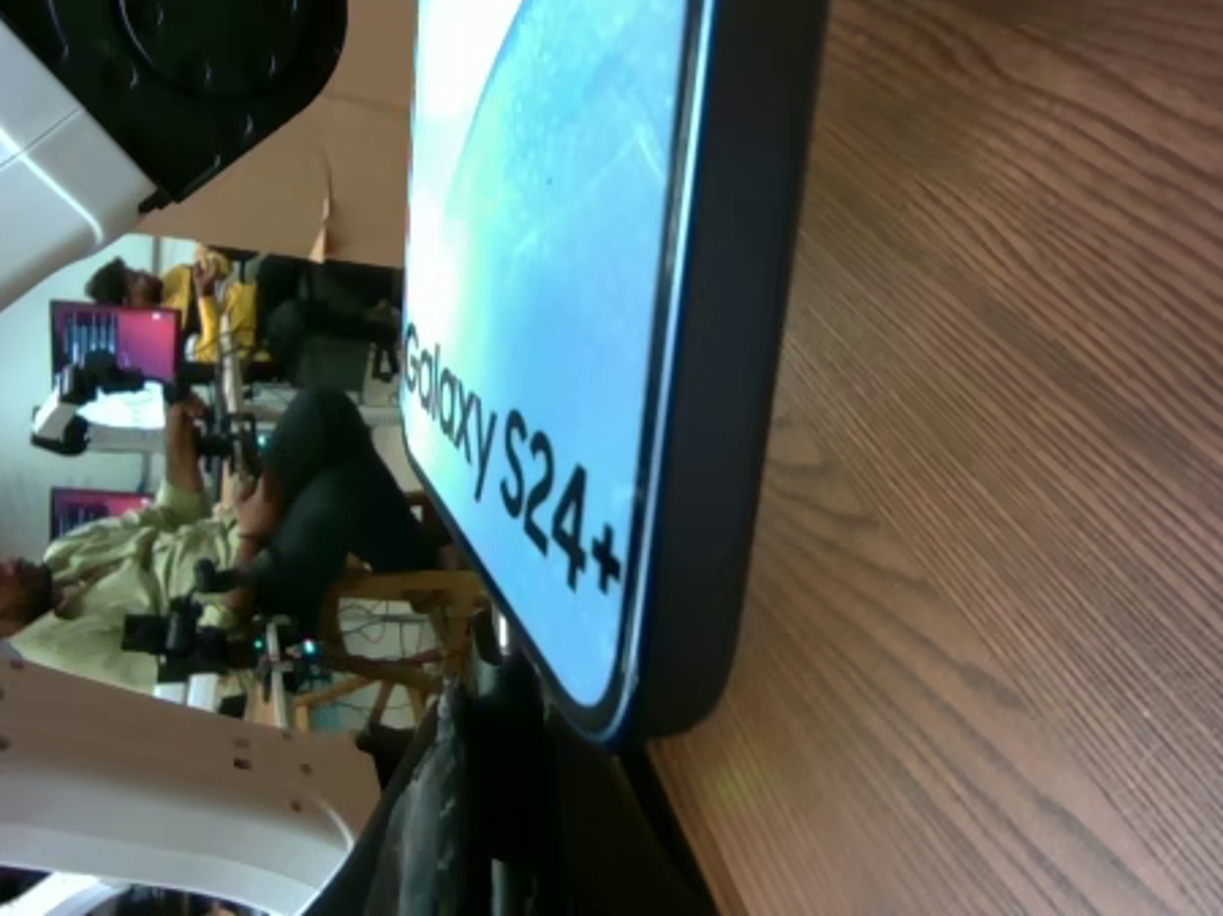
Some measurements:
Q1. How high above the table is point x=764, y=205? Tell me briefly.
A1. Its height is 221 mm.

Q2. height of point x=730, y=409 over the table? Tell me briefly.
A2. It's 220 mm up.

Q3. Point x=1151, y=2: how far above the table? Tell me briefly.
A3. It's 0 mm up.

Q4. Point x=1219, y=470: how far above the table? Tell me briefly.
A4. Its height is 0 mm.

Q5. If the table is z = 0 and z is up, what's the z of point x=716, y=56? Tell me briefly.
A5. Its height is 225 mm.

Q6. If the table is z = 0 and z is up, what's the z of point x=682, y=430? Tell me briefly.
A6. Its height is 222 mm.

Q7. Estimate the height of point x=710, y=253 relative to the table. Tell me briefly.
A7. Its height is 223 mm.

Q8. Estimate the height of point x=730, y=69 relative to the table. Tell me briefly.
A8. It's 224 mm up.

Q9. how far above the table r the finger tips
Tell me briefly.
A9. The tips are 210 mm up.

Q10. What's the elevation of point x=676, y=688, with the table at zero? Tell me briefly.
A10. It's 219 mm up.

